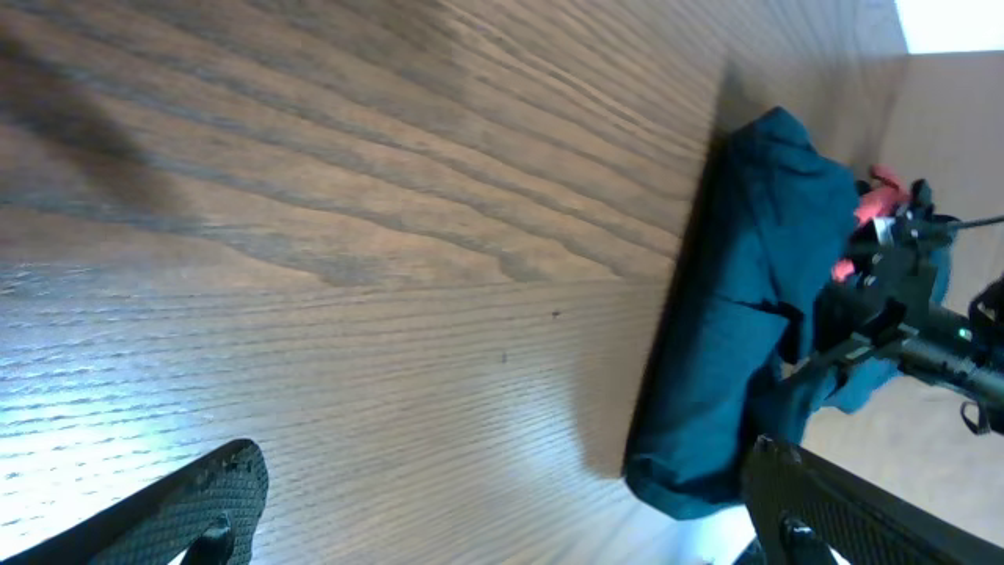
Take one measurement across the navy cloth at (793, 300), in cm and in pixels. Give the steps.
True span ≈ 24.5 cm
Edge pixels: (726, 506), (838, 163)
Span in the image = √((838 - 726)² + (506 - 163)²) = 361 px
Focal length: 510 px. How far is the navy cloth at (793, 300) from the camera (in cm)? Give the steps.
Distance = focal length × true span / span in the image = 510 × 24.5 / 361 = 34.6 cm
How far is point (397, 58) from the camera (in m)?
0.16
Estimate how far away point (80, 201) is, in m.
0.11
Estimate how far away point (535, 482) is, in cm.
28.6
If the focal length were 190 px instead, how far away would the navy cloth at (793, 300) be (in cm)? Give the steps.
Distance = focal length × true span / span in the image = 190 × 24.5 / 361 = 12.9 cm
